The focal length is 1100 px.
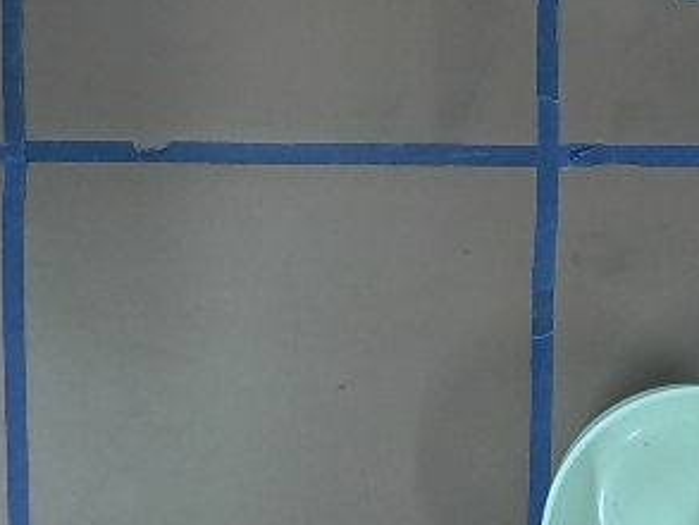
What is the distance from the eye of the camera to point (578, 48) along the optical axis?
19.40 inches

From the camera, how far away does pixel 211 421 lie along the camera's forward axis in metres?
0.54

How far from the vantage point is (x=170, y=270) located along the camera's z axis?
52.3 centimetres

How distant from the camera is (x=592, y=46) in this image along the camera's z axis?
0.49 m

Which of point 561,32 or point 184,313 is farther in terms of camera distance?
point 184,313

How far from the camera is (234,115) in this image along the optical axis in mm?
509

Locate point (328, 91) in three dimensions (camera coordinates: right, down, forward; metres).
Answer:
(-0.010, -0.078, 0.504)

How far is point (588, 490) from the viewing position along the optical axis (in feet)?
1.69

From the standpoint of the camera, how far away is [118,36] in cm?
50.7

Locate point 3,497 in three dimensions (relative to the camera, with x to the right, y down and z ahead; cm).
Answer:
(-16.4, 11.1, 54.9)

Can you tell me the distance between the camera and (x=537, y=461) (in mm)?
527

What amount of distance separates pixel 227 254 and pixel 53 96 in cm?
10.8

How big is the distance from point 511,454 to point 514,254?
9.6 cm

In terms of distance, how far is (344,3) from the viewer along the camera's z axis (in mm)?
497

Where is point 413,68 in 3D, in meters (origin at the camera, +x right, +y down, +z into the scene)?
(0.029, -0.089, 0.500)

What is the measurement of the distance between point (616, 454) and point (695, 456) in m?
0.04

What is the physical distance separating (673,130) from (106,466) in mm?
310

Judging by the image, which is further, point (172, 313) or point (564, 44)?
point (172, 313)

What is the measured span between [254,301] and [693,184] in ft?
0.69

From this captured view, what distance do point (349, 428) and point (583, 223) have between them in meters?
0.15
